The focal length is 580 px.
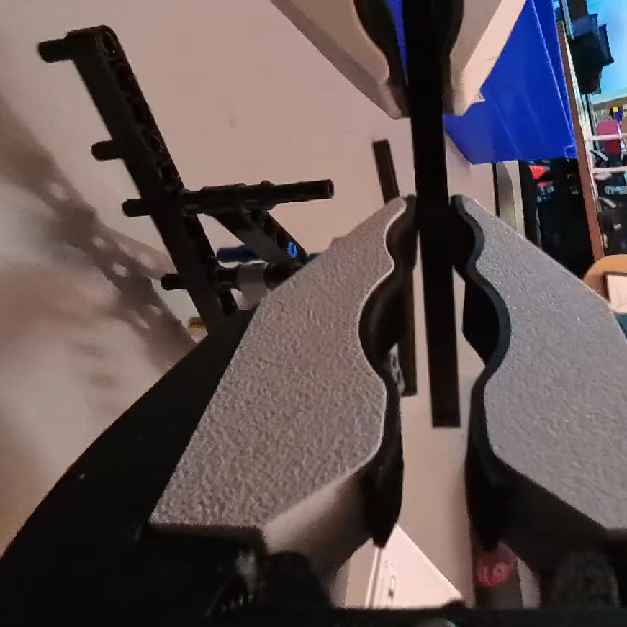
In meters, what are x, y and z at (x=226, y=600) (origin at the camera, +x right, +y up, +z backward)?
(-0.008, -0.028, -0.065)

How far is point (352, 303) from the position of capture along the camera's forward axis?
9.7cm

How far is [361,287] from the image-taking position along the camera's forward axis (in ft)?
0.33

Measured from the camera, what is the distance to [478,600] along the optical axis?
1.247ft

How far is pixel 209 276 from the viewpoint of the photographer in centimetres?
16.6

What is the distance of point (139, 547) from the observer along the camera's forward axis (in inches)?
2.75

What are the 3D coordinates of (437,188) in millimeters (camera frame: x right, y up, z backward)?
(30, 30, -132)

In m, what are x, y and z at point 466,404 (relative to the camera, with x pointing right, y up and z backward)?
(0.114, -0.066, -0.418)

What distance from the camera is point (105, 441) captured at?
8.2 centimetres

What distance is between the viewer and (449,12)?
0.327ft

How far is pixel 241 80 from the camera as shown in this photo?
0.23 m

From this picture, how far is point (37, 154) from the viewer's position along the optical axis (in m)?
0.15
